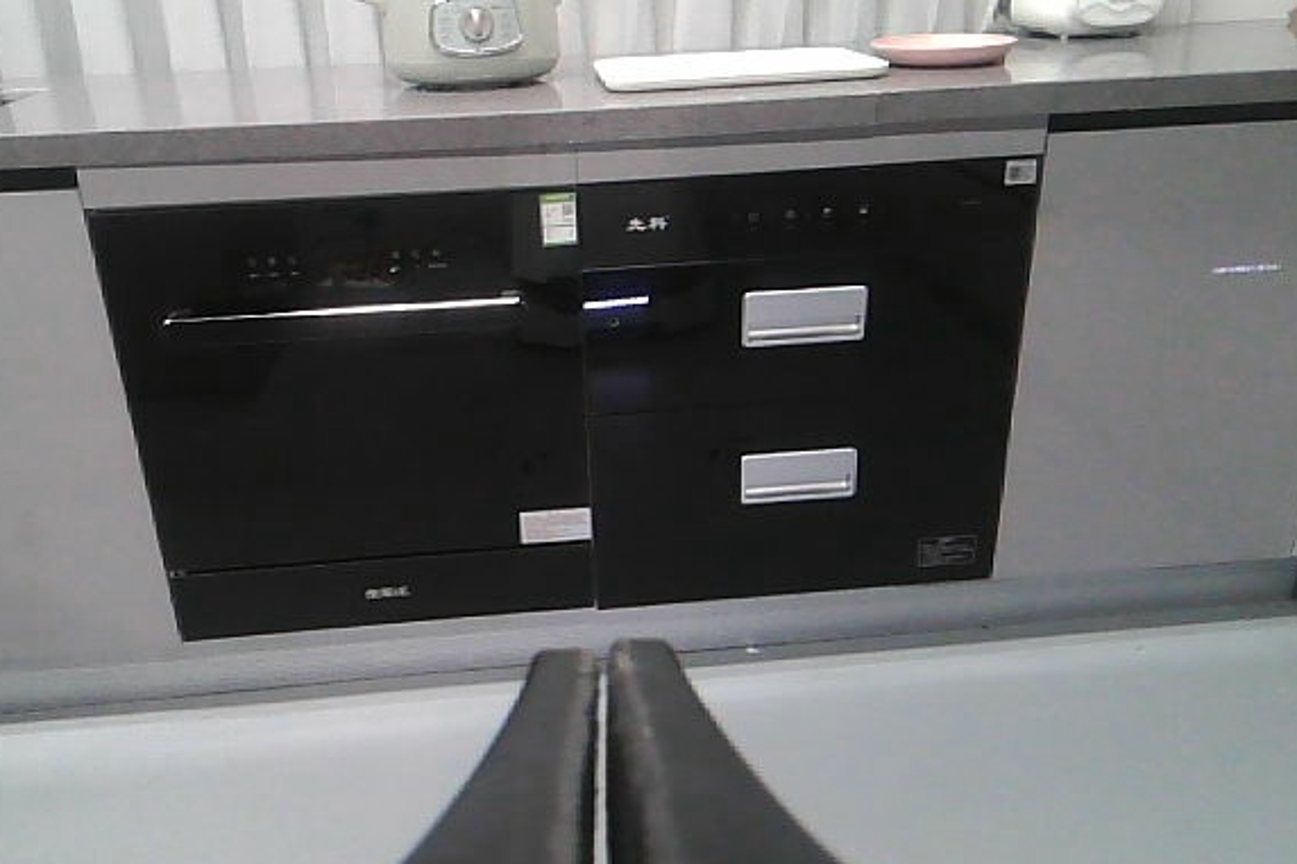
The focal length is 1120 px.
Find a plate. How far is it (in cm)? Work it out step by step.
Position in the image: (933, 48)
Edge pixels: (874, 51), (1007, 51)
Span in the image = 1007 - 874 = 133 px
Actual span ≈ 17.4 cm
Depth = focal length * actual span / span in the image = 1120 * 17.4 / 133 = 146.5 cm
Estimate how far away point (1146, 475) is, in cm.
162.1
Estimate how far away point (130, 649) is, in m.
1.592
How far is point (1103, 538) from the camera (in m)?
1.664
